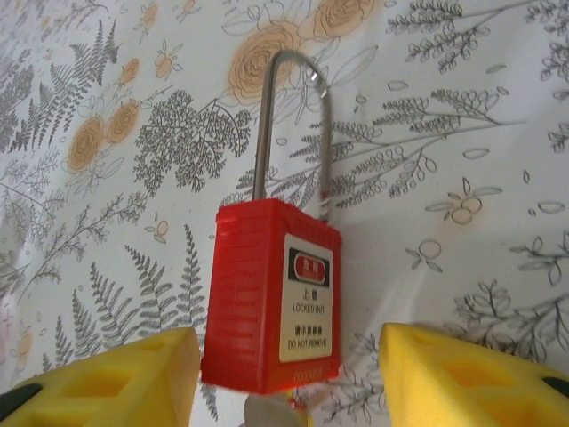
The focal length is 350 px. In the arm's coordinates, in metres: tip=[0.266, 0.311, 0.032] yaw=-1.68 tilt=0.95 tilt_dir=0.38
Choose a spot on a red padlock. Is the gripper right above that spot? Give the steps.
Red padlock: pixel (271, 302)
Going straight down, the gripper lands at: (291, 345)
Gap right in the picture ≈ 0.006 m, ignoring height (the point only appears left of the landing spot because of the viewpoint)
Gap up in the picture ≈ 0.009 m
Picture right, in the arm's axes = (cos(yaw), sin(yaw)) = (cos(-1.68), sin(-1.68)) = (-0.109, -0.994)
Picture up, in the arm's axes = (-sin(yaw), cos(yaw)) = (0.994, -0.109)
Move = gap right × picture right + gap up × picture up = 0.006 × (-0.109, -0.994) + 0.009 × (0.994, -0.109) = (0.008, -0.007) m
Target = tip + move = (0.266, 0.311) + (0.008, -0.007) = (0.274, 0.304) m
Length of the move = √(0.008² + (-0.007)²) = 0.011 m
Lined up (within 0.02 m)? 0.011 < 0.02, so yes
